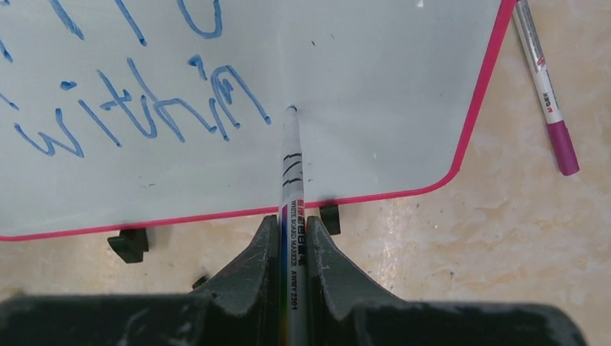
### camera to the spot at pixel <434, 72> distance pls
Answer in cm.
~17 centimetres.

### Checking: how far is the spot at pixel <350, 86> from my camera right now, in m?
~0.17 metres.

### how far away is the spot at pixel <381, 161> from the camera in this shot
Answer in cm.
~22 centimetres.

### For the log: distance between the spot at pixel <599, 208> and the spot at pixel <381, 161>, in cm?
~20 centimetres.

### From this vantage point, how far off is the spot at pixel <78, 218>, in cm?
~25 centimetres.

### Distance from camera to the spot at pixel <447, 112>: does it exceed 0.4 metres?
No.

